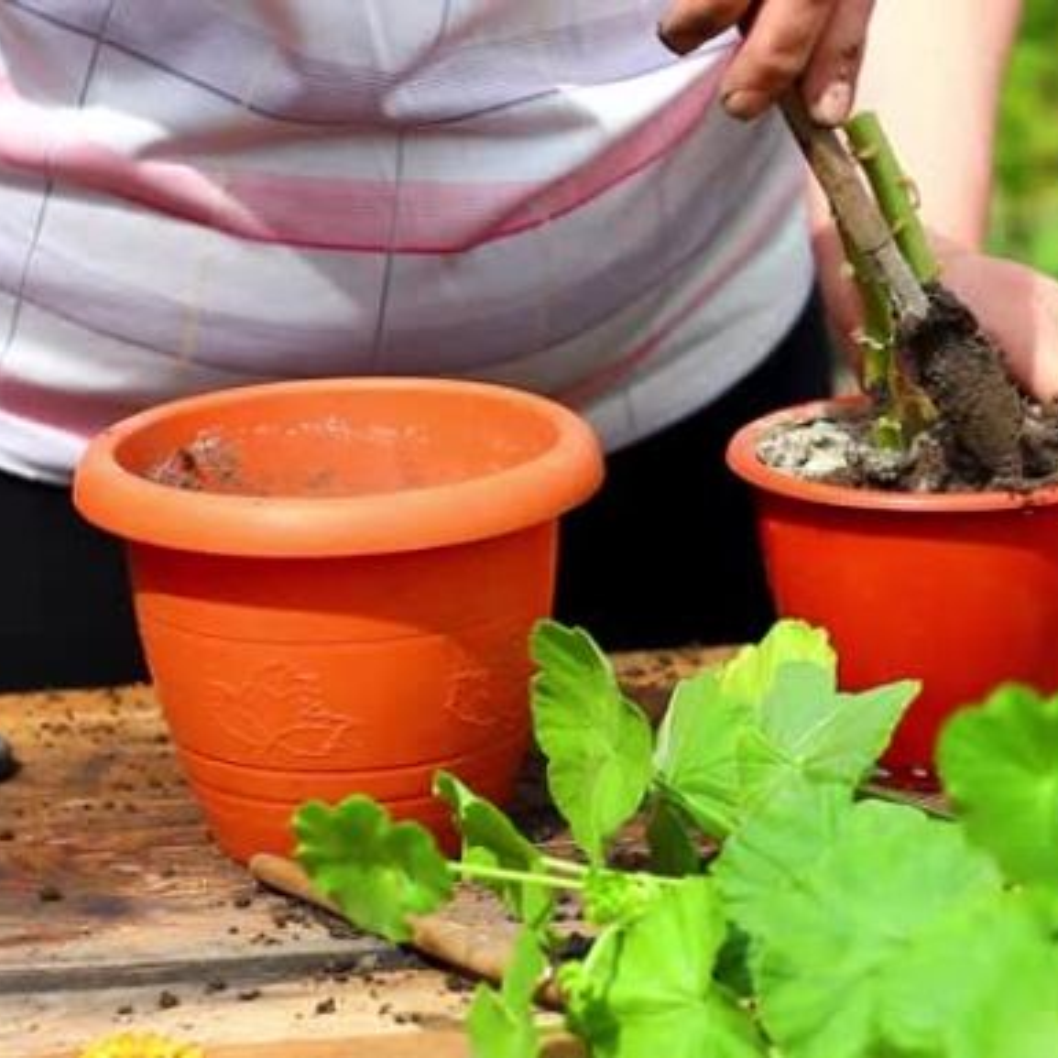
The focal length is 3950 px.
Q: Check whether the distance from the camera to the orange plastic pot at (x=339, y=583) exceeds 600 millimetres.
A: yes
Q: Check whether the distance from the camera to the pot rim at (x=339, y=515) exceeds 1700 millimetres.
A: no
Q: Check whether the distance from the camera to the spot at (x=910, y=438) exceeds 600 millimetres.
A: yes
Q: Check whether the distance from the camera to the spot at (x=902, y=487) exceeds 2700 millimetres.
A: no
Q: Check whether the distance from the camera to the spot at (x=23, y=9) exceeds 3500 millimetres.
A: no
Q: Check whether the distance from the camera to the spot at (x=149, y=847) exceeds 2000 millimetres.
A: no
